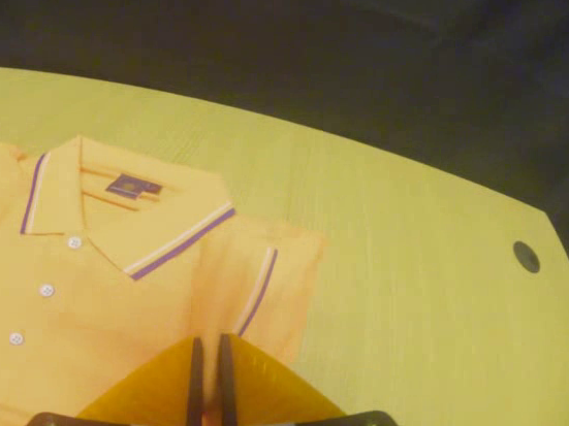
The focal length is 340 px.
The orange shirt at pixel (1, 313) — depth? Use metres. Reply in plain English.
Estimated at 0.134 meters.
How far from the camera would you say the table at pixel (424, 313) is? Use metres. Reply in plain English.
Looks like 0.240 meters.
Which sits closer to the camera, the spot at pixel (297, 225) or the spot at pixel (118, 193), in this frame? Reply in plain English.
The spot at pixel (118, 193) is closer.
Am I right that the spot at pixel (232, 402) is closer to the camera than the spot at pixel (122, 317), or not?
Yes
